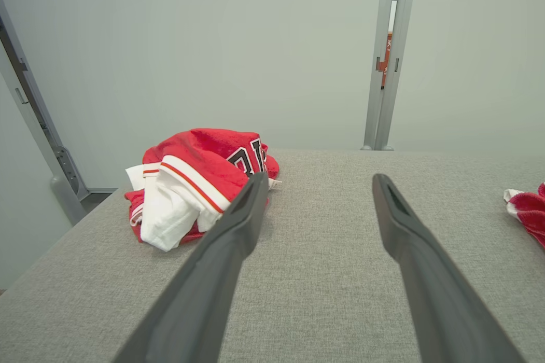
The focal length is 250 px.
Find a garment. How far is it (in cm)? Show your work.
Pixel: (198, 166)
Edge pixels: (130, 223), (258, 134)
Apparent size = √((258 - 130)² + (223 - 134)²) = 156 px
Physical size ≈ 16.5 cm
Depth = focal length · physical size / apparent size = 250 · 16.5 / 156 = 26.4 cm
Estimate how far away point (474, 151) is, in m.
0.810
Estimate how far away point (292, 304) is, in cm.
21.1
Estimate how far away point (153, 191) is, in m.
0.271
